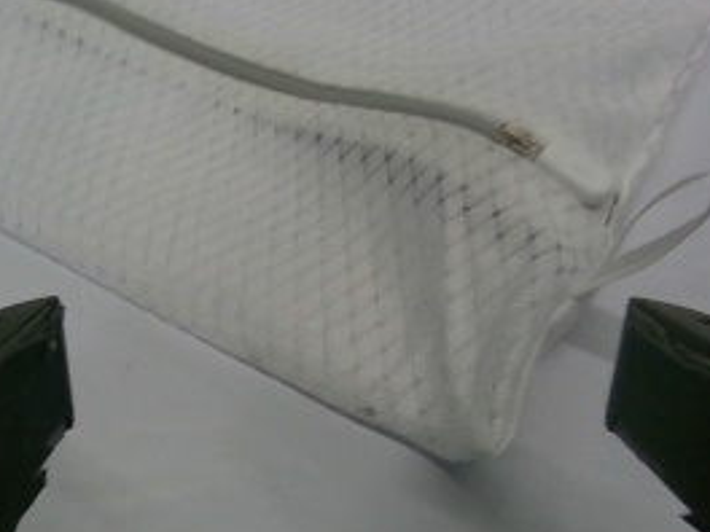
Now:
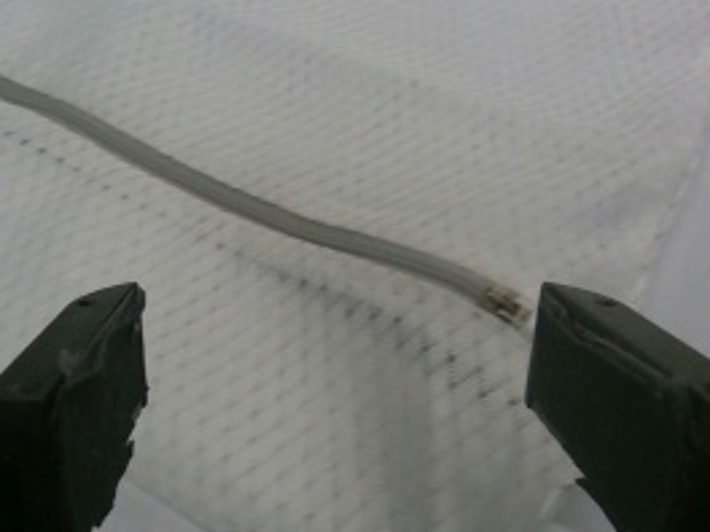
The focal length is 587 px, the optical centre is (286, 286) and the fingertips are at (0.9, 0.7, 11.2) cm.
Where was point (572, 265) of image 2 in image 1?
[586, 113]
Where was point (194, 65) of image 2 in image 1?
out of view
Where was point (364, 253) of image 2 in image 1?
[378, 106]
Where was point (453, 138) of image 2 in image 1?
[467, 12]
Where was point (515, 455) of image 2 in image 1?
[528, 259]
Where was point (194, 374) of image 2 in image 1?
[213, 215]
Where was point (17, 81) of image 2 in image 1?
out of view
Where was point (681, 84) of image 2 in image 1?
out of view
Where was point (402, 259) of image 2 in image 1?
[415, 108]
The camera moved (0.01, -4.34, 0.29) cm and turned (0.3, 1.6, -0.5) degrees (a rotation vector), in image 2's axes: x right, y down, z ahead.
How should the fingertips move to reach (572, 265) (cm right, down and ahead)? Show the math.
Match in image 1: (586, 113)
Lens distortion: small
Without the rotation = (586, 113) rotated by (-0.3, -1.6, 0.5) degrees = (567, 121)
Parallax in y = 121 - 265 = -144 px
Pixels from centre = 121 - 286 = -165 px
Depth = (focal length · move down - pixels from centre · move ahead) / parallax = (587 · (-4.34) - (-165) · 0.29) / (-144) = (-2547.58 - (-47.85)) / (-144) = -2499.73 / (-144) = 17.4 cm
Right of the camera = (x - centre x) · depth / focal length = (572 - 286) · 17.4 / 587 = 8.5 cm
Down from the camera = (y - centre y) · depth / focal length = (265 - 286) · 17.4 / 587 = -0.6 cm
Offset = (right, down, depth) - fingertips = (8.5, -0.6, 17.4) - (0.9, 0.7, 11.2) = (7.6, -1.3, 6.2) cm
Between the fingers? no
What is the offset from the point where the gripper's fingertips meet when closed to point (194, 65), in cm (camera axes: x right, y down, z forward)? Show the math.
Match in image 1: out of view, so can't triangulate
Estimated depth ≈ 22.8 cm
Right of the camera = (x - centre x) · depth / focal length = (194 - 286) · 22.8 / 587 = -3.6 cm
Down from the camera = (y - centre y) · depth / focal length = (65 - 286) · 22.8 / 587 = -8.6 cm
Offset = (right, down, depth) - fingertips = (-3.6, -8.6, 22.8) - (0.9, 0.7, 11.2) = (-4.5, -9.3, 11.6) cm
Between the fingers? no
